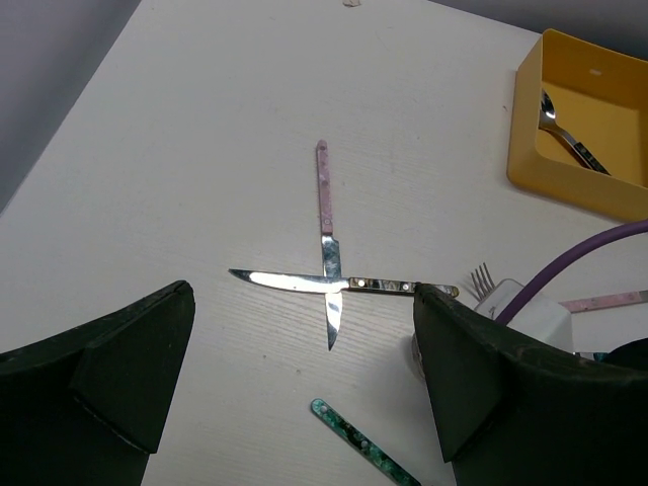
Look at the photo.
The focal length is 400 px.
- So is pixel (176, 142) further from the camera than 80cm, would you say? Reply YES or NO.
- NO
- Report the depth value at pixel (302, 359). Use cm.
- Somewhere near 37.2cm.
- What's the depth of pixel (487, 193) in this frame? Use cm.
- Close to 46.6cm.
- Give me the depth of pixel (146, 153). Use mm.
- The depth is 436mm.
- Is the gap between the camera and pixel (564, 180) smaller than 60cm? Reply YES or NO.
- YES
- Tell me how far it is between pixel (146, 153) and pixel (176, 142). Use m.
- 0.035m or so.
